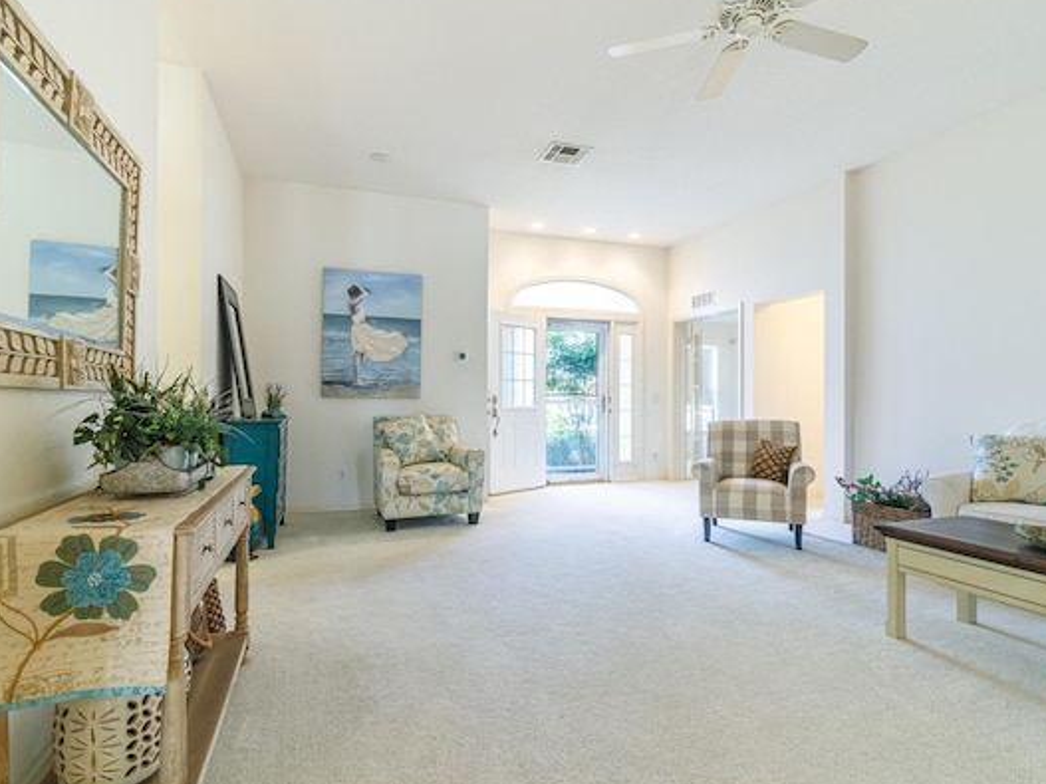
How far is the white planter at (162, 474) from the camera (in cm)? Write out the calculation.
Opposite edges: (101, 474), (212, 470)
Real size ≈ 31.0 cm
Apparent size = √((212 - 101)² + (474 - 470)²) = 111 px
Focal length ≈ 580 px
Distance from the camera = focal length × real size / apparent size = 580 × 31.0 / 111 = 162.0 cm
